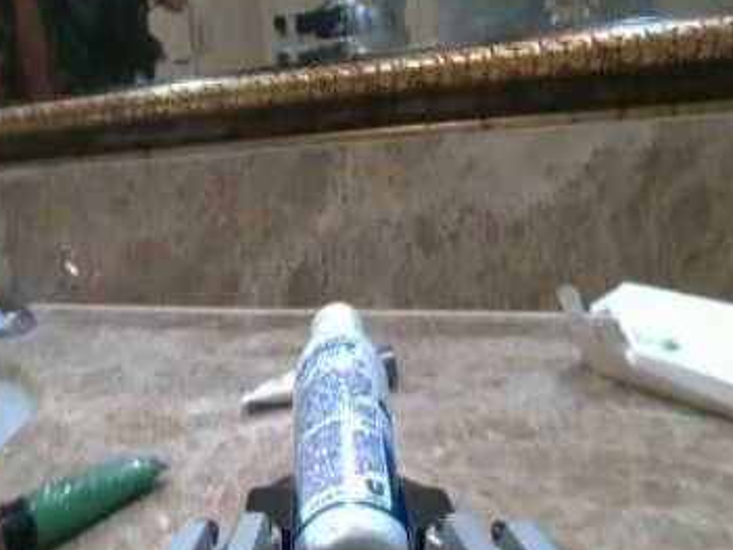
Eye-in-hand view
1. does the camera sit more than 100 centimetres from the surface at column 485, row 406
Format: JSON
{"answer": false}
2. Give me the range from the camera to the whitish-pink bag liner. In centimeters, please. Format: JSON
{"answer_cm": null}
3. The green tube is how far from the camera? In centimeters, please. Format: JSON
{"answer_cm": 36.7}
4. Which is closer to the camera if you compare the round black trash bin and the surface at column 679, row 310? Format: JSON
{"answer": null}
